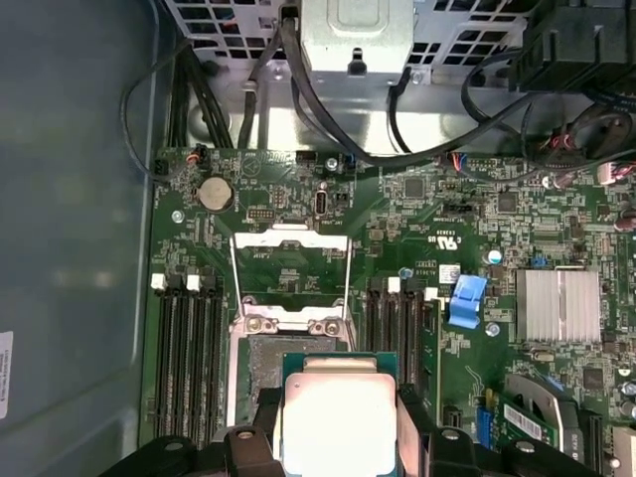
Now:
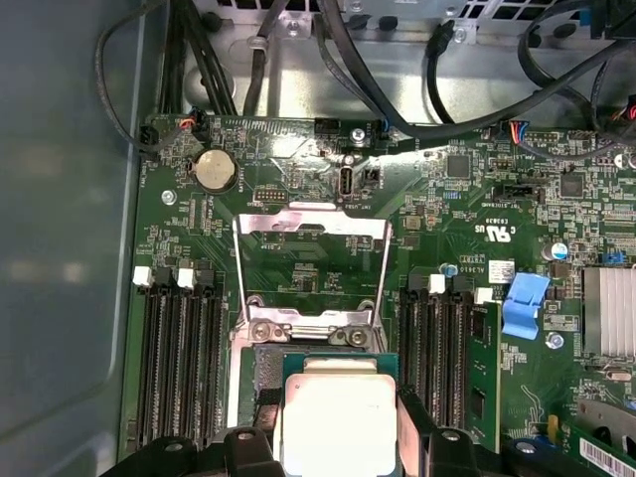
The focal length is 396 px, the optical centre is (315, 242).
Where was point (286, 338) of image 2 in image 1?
[274, 330]
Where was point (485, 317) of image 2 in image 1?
[431, 311]
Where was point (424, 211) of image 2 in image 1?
[386, 225]
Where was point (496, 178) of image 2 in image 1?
[445, 197]
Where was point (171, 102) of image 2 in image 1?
[177, 135]
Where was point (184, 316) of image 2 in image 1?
[192, 313]
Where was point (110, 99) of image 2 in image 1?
[131, 141]
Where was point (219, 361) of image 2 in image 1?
[220, 349]
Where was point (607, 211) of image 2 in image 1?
[536, 223]
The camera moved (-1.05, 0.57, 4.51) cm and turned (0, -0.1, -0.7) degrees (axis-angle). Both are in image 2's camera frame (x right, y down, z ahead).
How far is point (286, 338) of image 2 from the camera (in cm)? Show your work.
Match in image 1: (274, 330)
Lens distortion: small
With the camera's turn undone = (274, 330) rotated by (0, 0.1, 0.7) degrees = (274, 329)
Parallax in x = 274 - 286 = -12 px
Pixels from centre = 274 - 315 = -41 px
Depth = (focal length × move right - pixels from centre × move ahead) / parallax = (396 × (-1.05) - (-41) × 4.51) / (-12) = (-415.8 - (-184.91)) / (-12) = -230.89 / (-12) = 19.2 cm
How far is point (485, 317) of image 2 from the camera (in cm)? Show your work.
Match in image 1: (431, 311)
Lens distortion: small
With the camera's turn undone = (431, 311) rotated by (0, 0.1, 0.7) degrees = (431, 312)
Parallax in x = 431 - 485 = -54 px
Pixels from centre = 431 - 315 = 116 px
Depth = (focal length × move right - pixels from centre × move ahead) / parallax = (396 × (-1.05) - 116 × 4.51) / (-54) = (-415.8 - 523.16) / (-54) = -938.96 / (-54) = 17.4 cm
